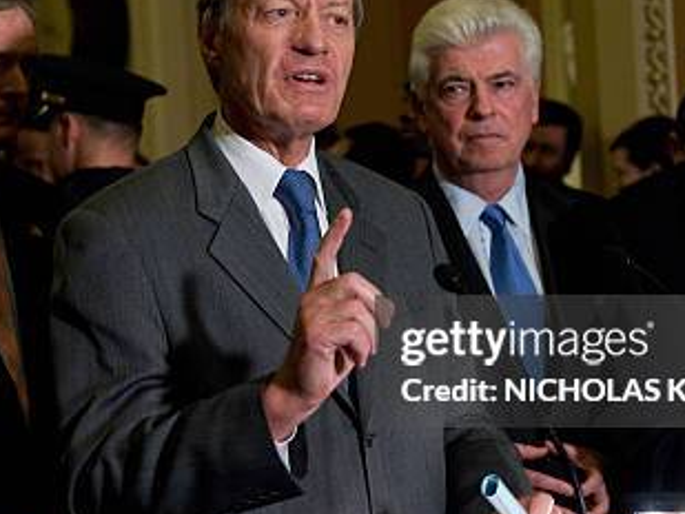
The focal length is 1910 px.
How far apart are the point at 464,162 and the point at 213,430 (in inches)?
56.9

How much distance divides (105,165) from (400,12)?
567cm

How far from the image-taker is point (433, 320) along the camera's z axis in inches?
88.8

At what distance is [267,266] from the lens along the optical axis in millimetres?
2093

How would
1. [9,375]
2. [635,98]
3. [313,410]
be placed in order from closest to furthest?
[313,410], [9,375], [635,98]

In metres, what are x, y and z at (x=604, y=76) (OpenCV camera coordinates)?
(0.74, -0.51, 5.46)

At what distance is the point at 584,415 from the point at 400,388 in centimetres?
84

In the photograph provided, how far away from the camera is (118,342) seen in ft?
6.62

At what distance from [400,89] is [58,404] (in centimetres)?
677

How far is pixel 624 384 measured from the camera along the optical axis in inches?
114

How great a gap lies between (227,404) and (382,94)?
6.85 m

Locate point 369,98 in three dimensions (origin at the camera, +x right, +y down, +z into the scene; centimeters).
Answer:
(12, -72, 866)

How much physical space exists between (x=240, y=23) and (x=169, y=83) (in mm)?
5639

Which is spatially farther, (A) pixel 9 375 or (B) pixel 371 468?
(A) pixel 9 375

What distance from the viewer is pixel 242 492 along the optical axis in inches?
75.1

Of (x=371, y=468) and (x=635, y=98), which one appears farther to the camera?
(x=635, y=98)

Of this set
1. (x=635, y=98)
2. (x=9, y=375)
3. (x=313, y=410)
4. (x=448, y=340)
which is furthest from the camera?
(x=635, y=98)

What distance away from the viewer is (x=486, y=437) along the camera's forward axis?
227 cm

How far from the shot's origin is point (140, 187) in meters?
2.13

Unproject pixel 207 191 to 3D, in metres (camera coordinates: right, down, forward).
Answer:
(-0.15, -0.07, 2.13)

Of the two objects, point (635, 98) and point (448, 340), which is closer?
point (448, 340)

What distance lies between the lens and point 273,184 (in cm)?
218

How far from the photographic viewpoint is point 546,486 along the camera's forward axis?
2578 millimetres
